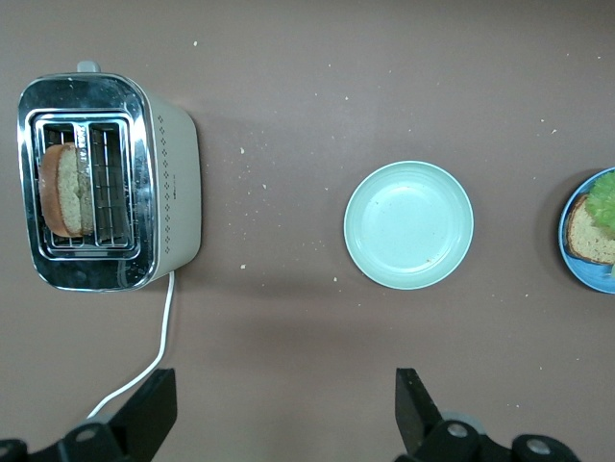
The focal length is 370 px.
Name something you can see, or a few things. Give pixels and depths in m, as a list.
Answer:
- toaster (108,183): 0.448 m

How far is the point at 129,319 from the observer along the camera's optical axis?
0.622 metres

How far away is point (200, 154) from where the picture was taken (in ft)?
1.919

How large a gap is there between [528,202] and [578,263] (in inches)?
4.87

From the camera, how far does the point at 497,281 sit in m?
0.596

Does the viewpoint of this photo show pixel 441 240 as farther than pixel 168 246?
Yes

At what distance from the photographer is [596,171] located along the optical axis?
57.1 centimetres

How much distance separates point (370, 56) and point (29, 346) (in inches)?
29.14

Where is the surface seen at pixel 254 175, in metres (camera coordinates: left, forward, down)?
(0.089, 0.587, -0.093)

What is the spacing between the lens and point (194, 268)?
60.8cm

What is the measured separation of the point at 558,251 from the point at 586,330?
0.463 feet

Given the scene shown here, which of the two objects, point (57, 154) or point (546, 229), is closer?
point (57, 154)

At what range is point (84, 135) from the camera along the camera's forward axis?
410mm

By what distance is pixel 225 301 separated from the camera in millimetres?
613

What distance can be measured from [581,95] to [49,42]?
818 mm

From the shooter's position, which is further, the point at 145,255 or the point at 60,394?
the point at 60,394

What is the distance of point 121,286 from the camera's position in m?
0.431

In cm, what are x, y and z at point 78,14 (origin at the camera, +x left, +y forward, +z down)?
(35.5, 56.5, -33.6)
